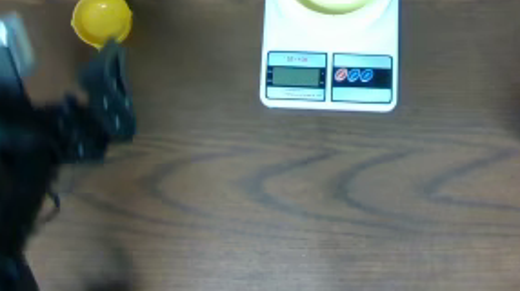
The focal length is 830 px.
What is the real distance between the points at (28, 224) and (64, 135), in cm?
7.5
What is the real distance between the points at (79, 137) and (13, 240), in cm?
9.3
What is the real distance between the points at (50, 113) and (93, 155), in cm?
5.1
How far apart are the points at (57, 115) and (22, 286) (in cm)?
12.8
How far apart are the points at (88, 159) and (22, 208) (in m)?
0.08
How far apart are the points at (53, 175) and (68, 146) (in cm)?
2.7
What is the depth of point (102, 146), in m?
0.63
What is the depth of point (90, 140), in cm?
61.5
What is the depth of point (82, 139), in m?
0.61
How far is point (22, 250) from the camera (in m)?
0.56
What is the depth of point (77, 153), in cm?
62.9
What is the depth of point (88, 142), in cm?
61.7
